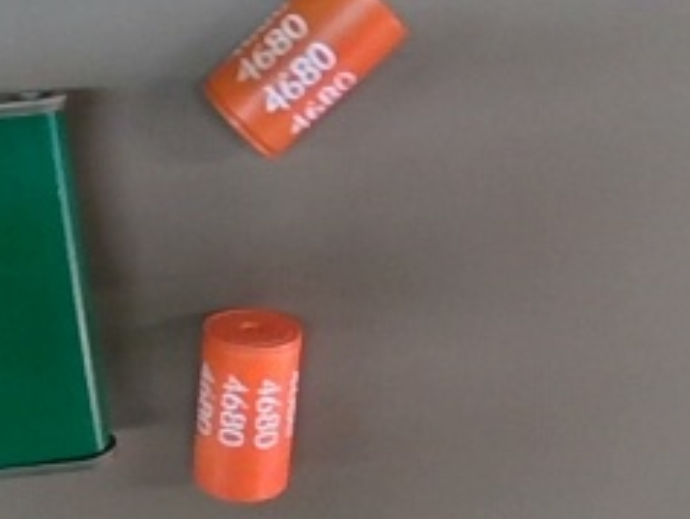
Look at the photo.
The physical width of the orange cylinder seen at (250, 346) comes out to 4.6 cm.
The depth of the orange cylinder seen at (250, 346) is 51.0 cm.
The longest visible dimension of the orange cylinder seen at (250, 346) is 9.2 cm.
